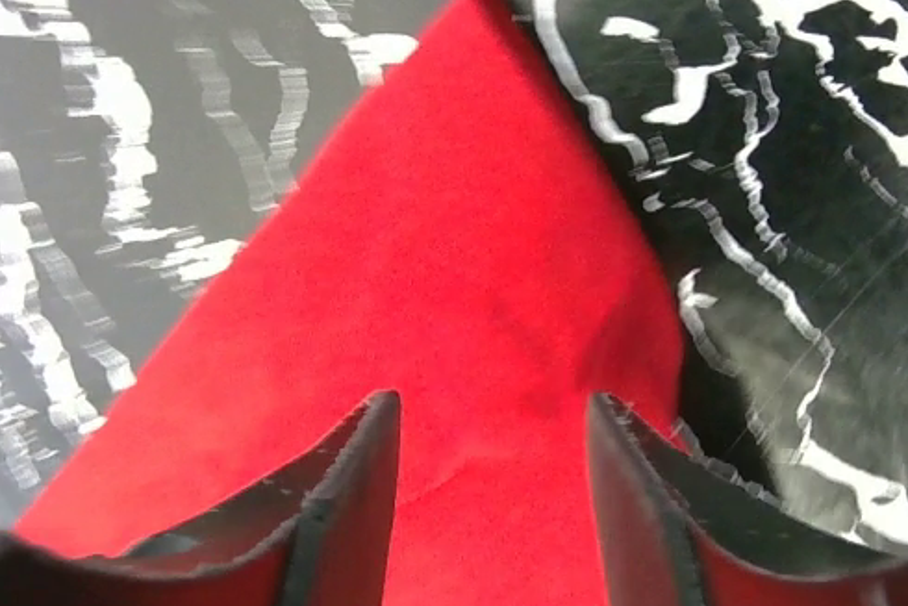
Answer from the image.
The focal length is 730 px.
Relative to the gripper, is the red cloth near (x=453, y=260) on the left? (yes/no) -> yes
How far back from the lens is the red cloth? A rough figure will do. -> approximately 8 inches
